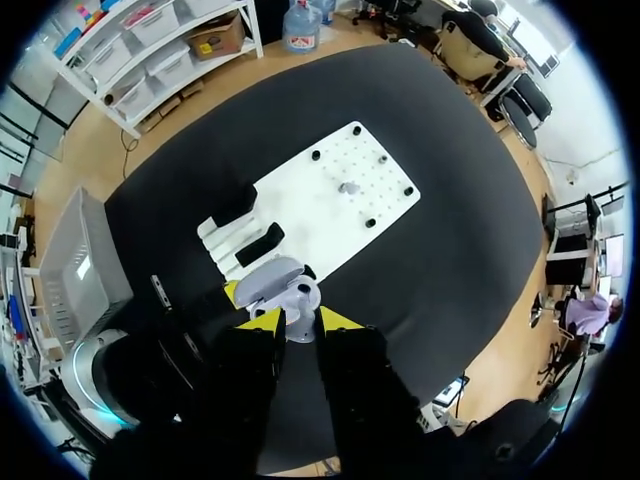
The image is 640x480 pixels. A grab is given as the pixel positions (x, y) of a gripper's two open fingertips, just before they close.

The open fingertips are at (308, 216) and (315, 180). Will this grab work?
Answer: No

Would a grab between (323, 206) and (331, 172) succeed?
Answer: No

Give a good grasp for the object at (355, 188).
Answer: [[342, 206], [354, 180]]

